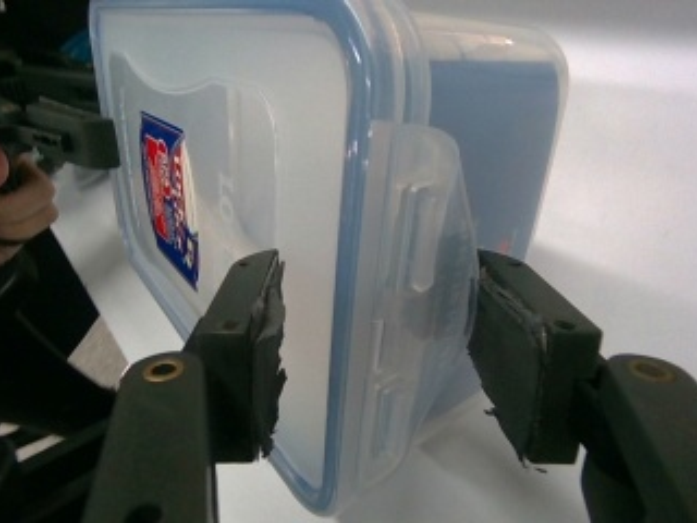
depth of the spot at pixel x=362, y=378
No need to be exact.
Answer: 95 millimeters
How far is the spot at pixel x=456, y=421 from the spot at pixel x=593, y=391? No need to be exact.
Answer: 100 millimeters
Is the spot at pixel x=593, y=253 at less than 83 millimeters from the camera?
Answer: no
Let me know the depth of the spot at pixel x=502, y=131. No need to be exact.
Answer: 114 millimeters
Would you say the spot at pixel x=456, y=421 is behind the spot at pixel x=125, y=317, depth-wise, from the camera's view?
Answer: no
Say the depth of the spot at pixel x=593, y=391. No need to be exact.
Answer: 73 millimeters
Find the depth of the spot at pixel x=406, y=103. No need to be exact.
Answer: 80 millimeters
